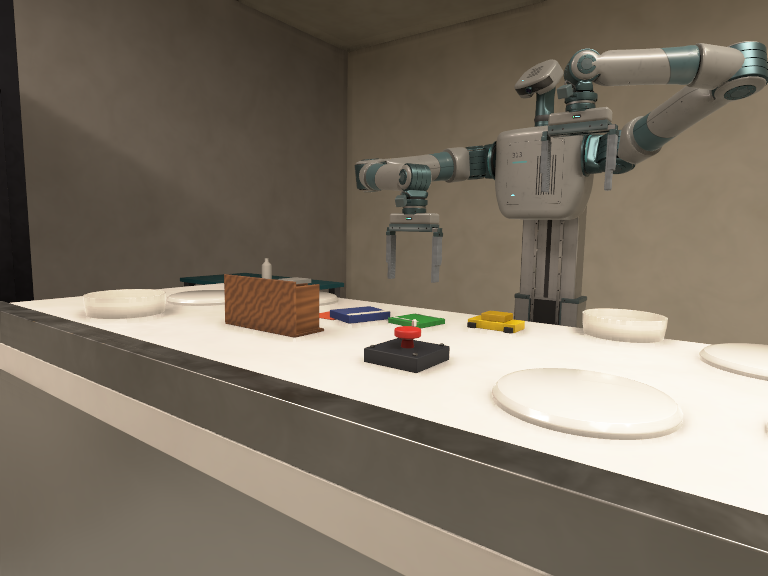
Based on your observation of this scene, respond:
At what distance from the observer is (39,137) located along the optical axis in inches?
123.32

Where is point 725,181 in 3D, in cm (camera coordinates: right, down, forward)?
(243.7, -76.0, 350.1)

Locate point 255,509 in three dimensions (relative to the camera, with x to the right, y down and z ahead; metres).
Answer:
(-0.170, 0.292, 0.648)

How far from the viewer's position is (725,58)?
1033mm

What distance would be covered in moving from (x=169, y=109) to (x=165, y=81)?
0.669ft

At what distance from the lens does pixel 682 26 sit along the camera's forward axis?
11.719ft

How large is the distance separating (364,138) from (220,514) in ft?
16.57

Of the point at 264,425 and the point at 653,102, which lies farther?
the point at 653,102

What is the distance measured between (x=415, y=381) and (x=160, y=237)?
3556 mm

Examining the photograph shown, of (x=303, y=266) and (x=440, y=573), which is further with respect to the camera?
(x=303, y=266)

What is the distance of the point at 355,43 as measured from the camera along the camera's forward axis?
5.14 meters

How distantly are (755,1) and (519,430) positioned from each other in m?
4.15

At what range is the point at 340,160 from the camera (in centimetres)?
544.0

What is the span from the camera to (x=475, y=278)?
15.480 feet

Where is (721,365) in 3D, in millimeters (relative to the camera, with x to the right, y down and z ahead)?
(633, 145, 921)

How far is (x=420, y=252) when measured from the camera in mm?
5059

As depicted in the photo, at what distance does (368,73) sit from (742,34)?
3278mm

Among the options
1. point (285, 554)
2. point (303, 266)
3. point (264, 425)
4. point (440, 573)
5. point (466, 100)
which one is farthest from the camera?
point (303, 266)

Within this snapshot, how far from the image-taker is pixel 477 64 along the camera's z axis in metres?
4.52

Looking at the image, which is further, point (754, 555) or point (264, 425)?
point (264, 425)

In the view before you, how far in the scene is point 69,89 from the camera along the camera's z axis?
3.25 m

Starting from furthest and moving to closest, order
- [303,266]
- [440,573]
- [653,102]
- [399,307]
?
1. [303,266]
2. [653,102]
3. [399,307]
4. [440,573]

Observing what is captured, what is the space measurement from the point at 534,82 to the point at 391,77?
151.71 inches
